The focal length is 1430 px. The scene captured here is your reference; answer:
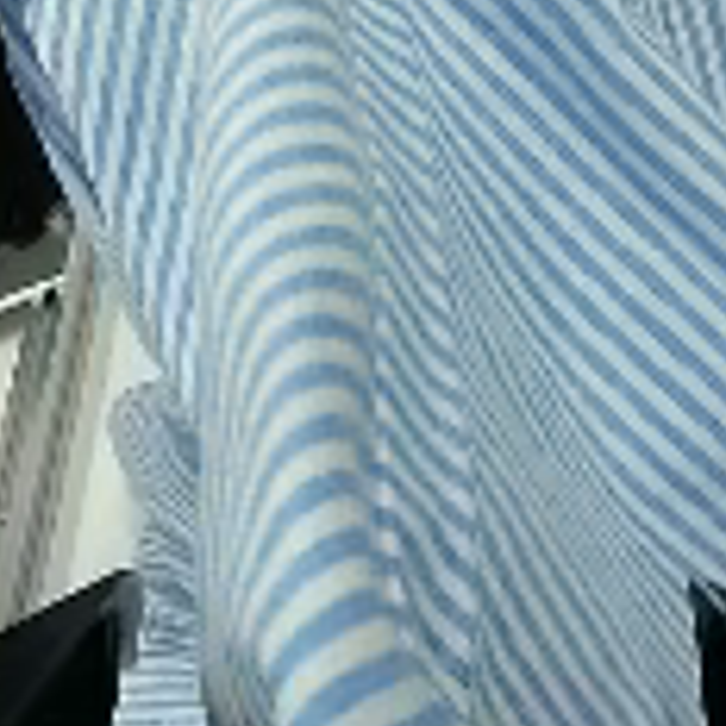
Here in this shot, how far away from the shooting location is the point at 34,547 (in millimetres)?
549

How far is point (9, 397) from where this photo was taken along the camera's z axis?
2.055 ft

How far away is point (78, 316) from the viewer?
2.112 ft

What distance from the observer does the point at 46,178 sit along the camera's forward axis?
692mm

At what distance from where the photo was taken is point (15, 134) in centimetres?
67.6

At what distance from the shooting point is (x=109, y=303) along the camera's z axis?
0.650m
